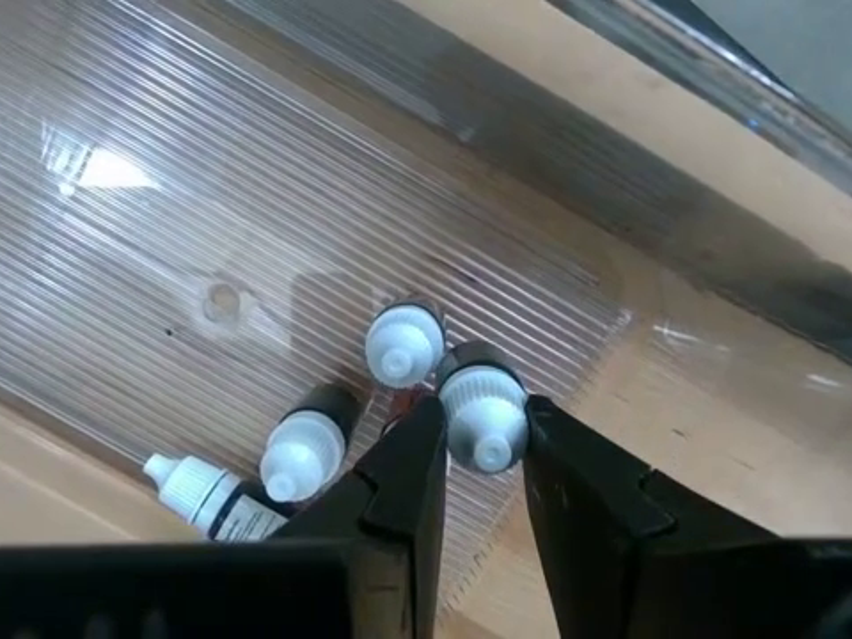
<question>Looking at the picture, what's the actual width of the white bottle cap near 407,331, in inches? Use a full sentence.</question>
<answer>The white bottle cap near 407,331 measures 0.7 in across.</answer>
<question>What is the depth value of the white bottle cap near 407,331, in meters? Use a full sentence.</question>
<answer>Seen from the camera, the white bottle cap near 407,331 lies at a depth of 0.135 m.</answer>
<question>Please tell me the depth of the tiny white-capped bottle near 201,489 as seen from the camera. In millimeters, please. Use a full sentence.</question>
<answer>The estimated depth of the tiny white-capped bottle near 201,489 from the camera is 160 mm.</answer>
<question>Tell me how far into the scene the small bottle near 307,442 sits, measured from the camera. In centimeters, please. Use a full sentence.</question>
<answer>The range from the camera to the small bottle near 307,442 is 14.3 cm.</answer>
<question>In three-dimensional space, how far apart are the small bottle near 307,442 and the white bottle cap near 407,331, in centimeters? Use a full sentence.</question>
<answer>The straight-line distance between the small bottle near 307,442 and the white bottle cap near 407,331 is 3.8 cm.</answer>
